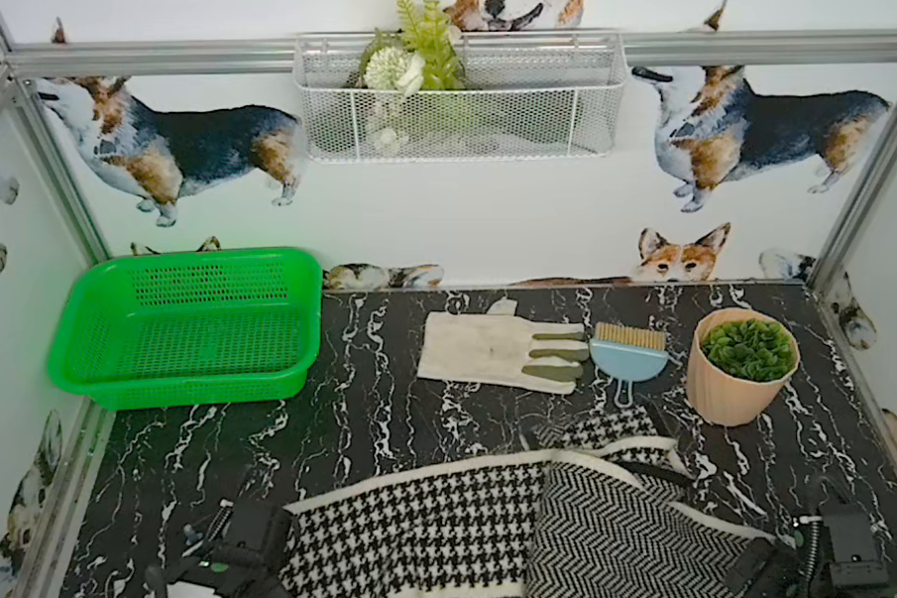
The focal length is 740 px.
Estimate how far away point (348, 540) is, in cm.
94.9
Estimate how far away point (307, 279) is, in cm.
114.8
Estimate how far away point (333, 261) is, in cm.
123.9
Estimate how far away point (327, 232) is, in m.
1.21
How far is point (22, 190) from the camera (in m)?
1.00
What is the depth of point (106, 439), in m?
1.07
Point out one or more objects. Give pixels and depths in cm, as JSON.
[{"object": "green plastic basket", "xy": [131, 329], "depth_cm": 118.5}, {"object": "artificial fern and white flowers", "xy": [417, 60], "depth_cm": 83.2}]
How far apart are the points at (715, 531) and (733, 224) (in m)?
0.52
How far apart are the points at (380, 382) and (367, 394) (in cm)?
2.7
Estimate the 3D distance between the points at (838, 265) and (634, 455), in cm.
54.6
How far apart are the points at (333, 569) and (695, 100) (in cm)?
79.8
